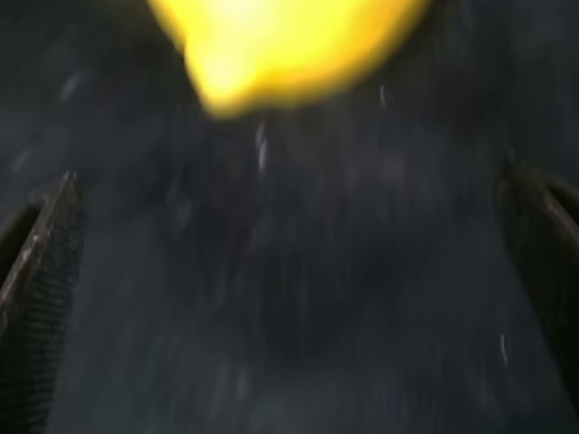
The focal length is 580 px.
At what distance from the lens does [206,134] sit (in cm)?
16.6

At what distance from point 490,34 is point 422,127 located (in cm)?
3.4

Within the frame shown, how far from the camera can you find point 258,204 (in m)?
0.176

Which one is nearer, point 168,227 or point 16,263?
point 16,263

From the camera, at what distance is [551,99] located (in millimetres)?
190

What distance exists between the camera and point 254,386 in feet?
0.637

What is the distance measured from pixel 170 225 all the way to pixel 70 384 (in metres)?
0.061

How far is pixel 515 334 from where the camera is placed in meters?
0.214

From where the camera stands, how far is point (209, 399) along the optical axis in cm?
19.1

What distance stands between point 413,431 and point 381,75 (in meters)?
0.129

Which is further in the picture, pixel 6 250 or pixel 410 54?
pixel 410 54

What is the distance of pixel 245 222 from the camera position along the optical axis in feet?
0.579

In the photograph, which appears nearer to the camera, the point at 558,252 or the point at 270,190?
the point at 558,252

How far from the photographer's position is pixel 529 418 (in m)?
0.227

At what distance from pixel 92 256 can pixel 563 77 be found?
157mm

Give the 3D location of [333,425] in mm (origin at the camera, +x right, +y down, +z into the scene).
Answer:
(15, 74, 207)

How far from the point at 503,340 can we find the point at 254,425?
0.093m

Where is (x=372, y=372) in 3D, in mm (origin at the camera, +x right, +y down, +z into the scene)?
(28, 54, 204)

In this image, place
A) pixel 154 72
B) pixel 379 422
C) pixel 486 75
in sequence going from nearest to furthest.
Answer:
1. pixel 154 72
2. pixel 486 75
3. pixel 379 422

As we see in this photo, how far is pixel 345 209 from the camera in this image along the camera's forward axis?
0.602 feet

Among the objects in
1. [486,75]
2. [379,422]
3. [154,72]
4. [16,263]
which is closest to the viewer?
[16,263]

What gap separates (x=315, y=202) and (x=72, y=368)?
92mm

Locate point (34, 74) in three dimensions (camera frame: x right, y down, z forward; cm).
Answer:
(-6.9, -3.8, 14.9)
